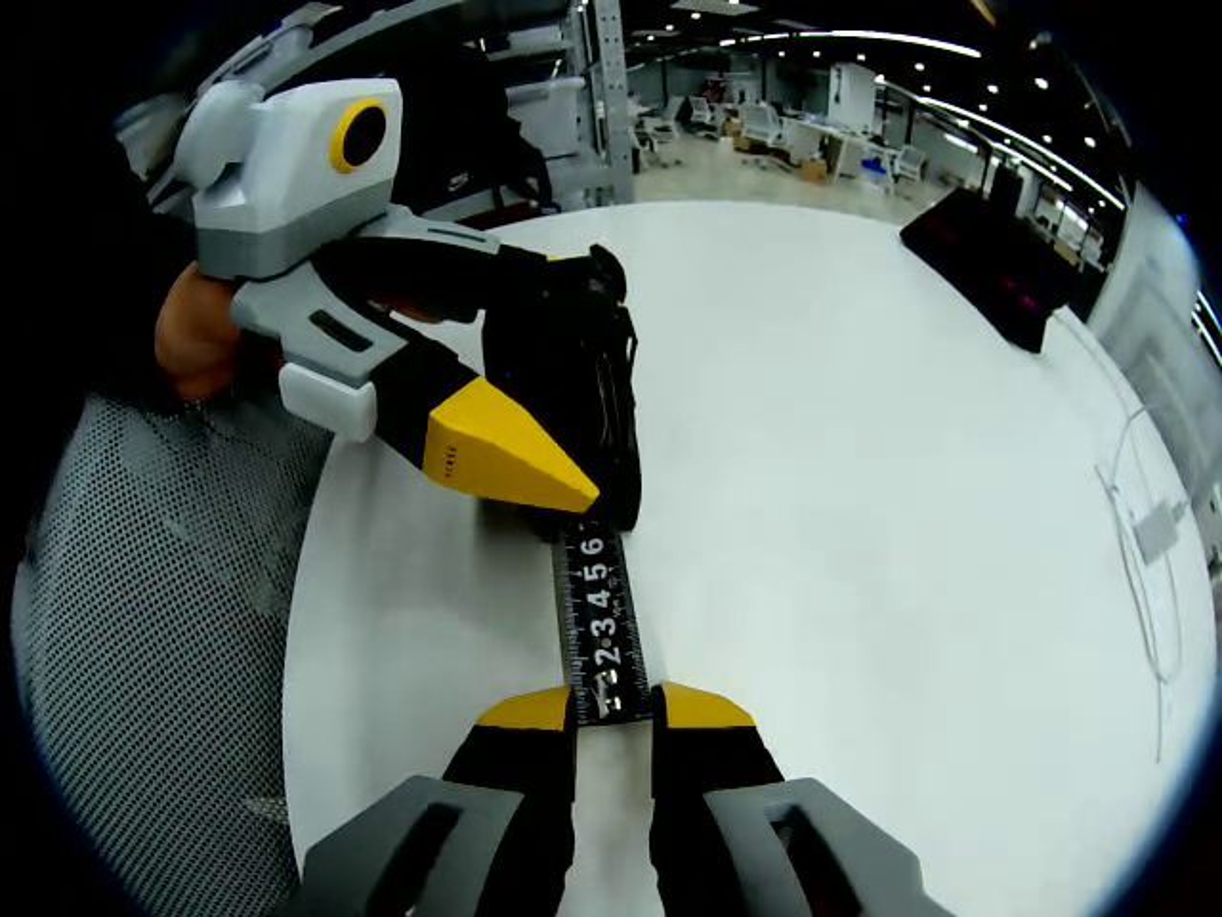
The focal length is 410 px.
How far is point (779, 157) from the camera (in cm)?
267.5
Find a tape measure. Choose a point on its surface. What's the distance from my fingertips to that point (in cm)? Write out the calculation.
Where the fingertips would meet: pixel (627, 670), depth: about 12.5 cm
Tape measure: pixel (600, 639), depth: about 11.4 cm
Forward = object depth - fingertip depth = 11.4 - 12.5 = -1.1 cm
Right of the fingertips: about -0.9 cm
Down from the fingertips: about -1.7 cm
Total distance = sqrt(forward^2 + right^2 + down^2) = sqrt((-1.1)^2 + (-0.9)^2 + (-1.7)^2) = 2.2 cm
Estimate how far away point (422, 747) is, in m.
0.12
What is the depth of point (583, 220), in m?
0.37
